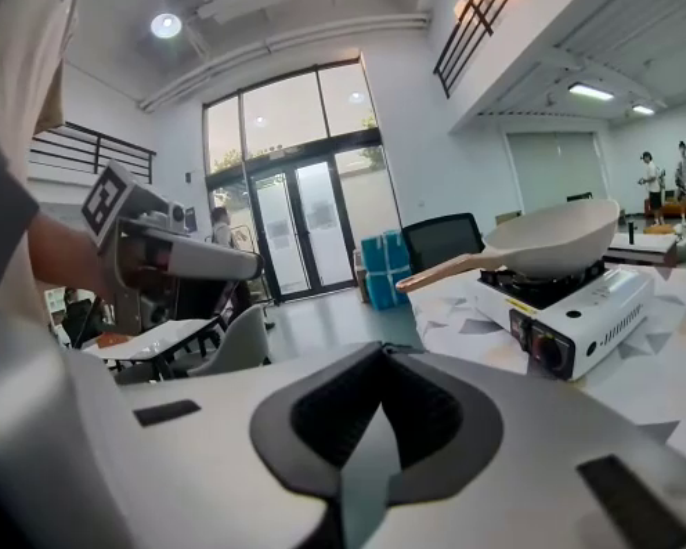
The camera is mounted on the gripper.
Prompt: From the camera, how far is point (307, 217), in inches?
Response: 147.6

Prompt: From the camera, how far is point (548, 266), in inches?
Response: 10.1

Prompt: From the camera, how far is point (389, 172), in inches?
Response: 130.7

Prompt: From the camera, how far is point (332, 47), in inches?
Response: 103.5

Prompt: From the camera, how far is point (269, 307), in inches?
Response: 155.8

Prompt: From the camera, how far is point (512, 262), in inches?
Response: 11.8

